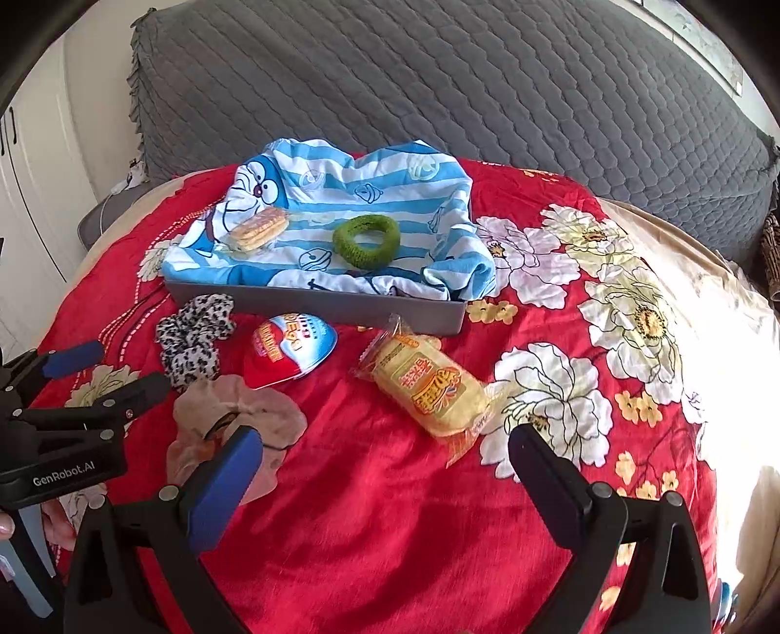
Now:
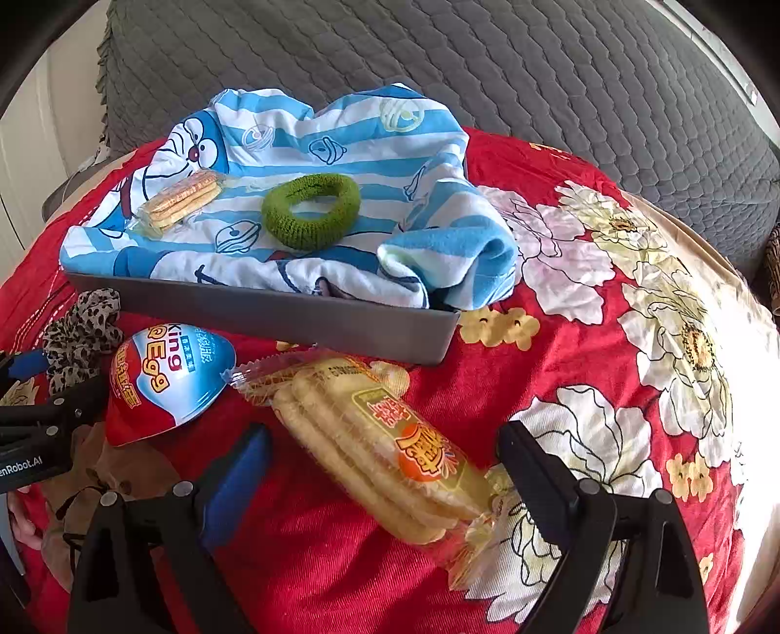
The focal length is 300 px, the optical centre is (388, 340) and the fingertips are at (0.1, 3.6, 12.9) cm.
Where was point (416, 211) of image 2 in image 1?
[440, 246]
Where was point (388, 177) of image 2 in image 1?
[416, 214]
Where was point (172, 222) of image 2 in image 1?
[256, 247]
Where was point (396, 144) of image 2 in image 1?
[419, 188]
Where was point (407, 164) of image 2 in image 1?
[429, 203]
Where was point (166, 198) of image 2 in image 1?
[250, 228]
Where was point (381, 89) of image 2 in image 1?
[407, 145]
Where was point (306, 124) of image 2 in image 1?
[351, 172]
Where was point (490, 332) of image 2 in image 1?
[486, 315]
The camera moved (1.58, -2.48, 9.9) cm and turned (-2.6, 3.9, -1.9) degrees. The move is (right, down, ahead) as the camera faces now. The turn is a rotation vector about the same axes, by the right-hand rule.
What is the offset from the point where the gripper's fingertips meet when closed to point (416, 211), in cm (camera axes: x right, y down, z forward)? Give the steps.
In image 1: (440, 246)
Lens distortion: small
Corrected for the turn = (440, 246) rotated by (2.6, -3.9, 1.9) degrees = (423, 233)
Parallax in y = 233 − 211 = 22 px
Pixels from centre = 233 − 340 = -107 px
Depth = (focal length × move down − pixels from centre × move ahead) ÷ parallax = (300 × (-2.48) − (-107) × 9.9) ÷ 22 = (-744 − (-1059.3)) ÷ 22 = 315.3 ÷ 22 = 14.3 cm
Right of the camera ≈ 1.5 cm
Down from the camera ≈ -6.6 cm
Offset = (right, down, depth) − fingertips = (1.5, -6.6, 14.3) − (0.1, 3.6, 12.9) = (1.4, -10.2, 1.4) cm
Between the fingers? no
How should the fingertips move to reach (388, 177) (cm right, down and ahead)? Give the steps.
In image 1: (416, 214)
Lens distortion: too large to triangulate
Depth ≈ 23.0 cm
Right of the camera ≈ 0.0 cm
Down from the camera ≈ -14.0 cm
Offset = (right, down, depth) − fingertips = (0.0, -14.0, 23.0) − (0.1, 3.6, 12.9) = (-0.1, -17.6, 10.1) cm
Between the fingers? no
